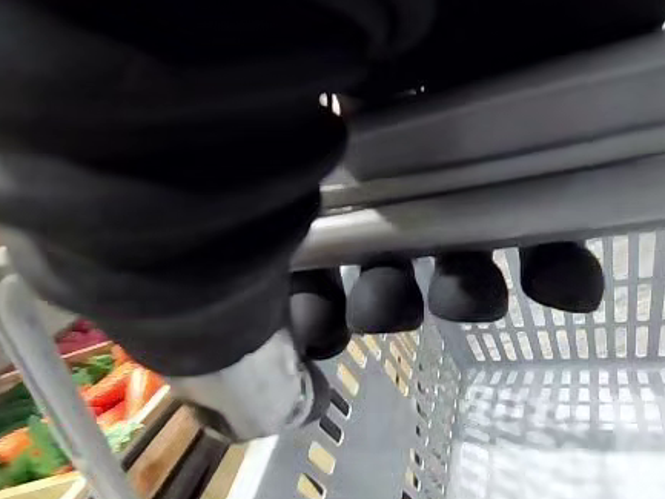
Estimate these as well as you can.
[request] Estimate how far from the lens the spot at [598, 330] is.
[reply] roughly 31.3 cm
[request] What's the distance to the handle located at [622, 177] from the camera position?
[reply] roughly 7.5 cm
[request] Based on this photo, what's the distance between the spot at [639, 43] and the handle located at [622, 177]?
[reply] roughly 2.0 cm
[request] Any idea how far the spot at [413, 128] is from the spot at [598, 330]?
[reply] roughly 29.9 cm
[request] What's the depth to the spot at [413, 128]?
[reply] roughly 8.4 cm
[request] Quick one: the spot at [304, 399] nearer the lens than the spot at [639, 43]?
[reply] nope
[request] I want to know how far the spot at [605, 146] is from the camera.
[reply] roughly 7.4 cm
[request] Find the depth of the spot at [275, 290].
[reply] roughly 6.6 cm
